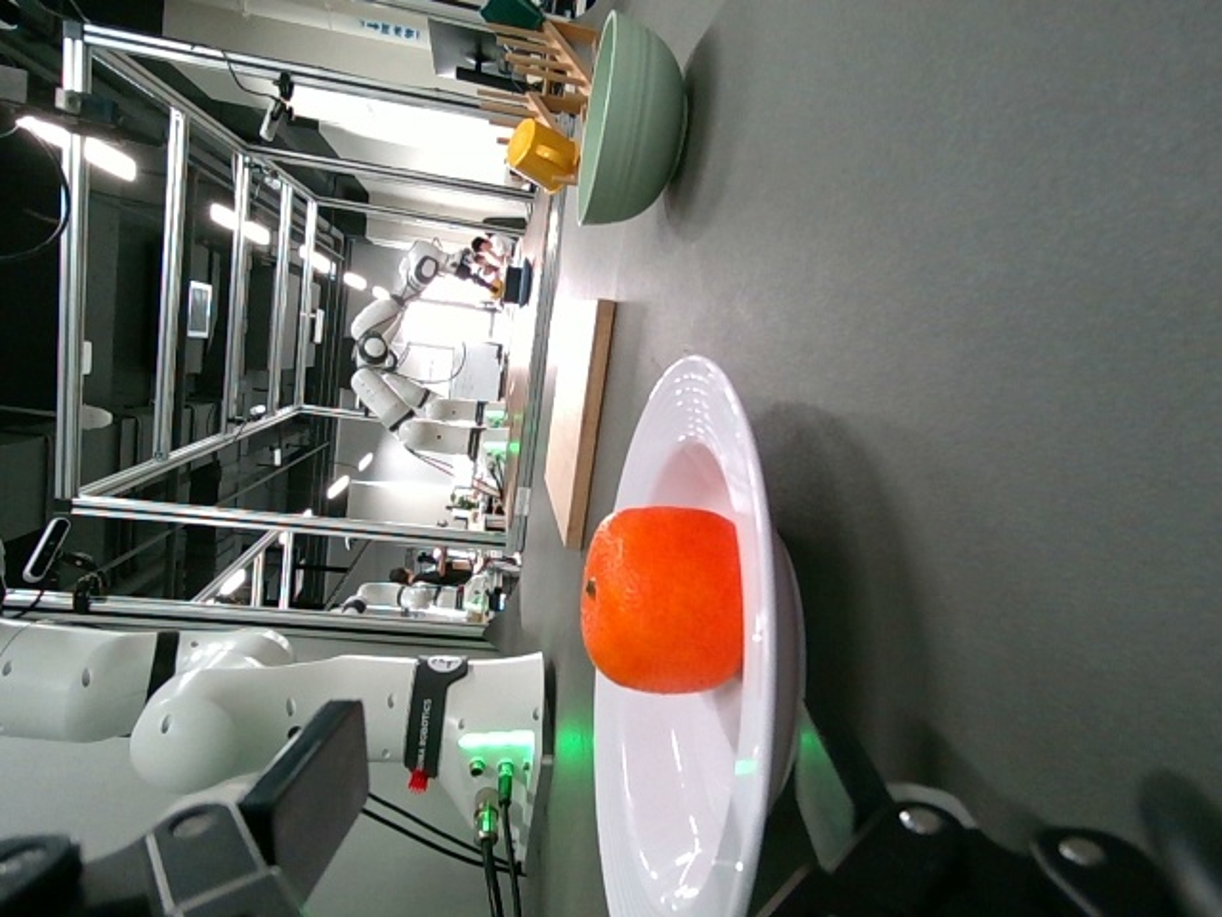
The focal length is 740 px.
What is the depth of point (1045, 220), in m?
0.145
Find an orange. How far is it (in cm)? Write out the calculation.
Location: (663, 581)
Edge pixels: (662, 507), (662, 692)
Size in pixels = 692 − 507 = 185 px
Physical size ≈ 6.2 cm
Distance from the camera = focal length × physical size ÷ size in pixels = 740 × 6.2 ÷ 185 = 24.8 cm
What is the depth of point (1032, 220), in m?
0.149
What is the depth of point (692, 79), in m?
0.469
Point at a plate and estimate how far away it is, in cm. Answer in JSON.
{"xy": [690, 765], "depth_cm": 28.0}
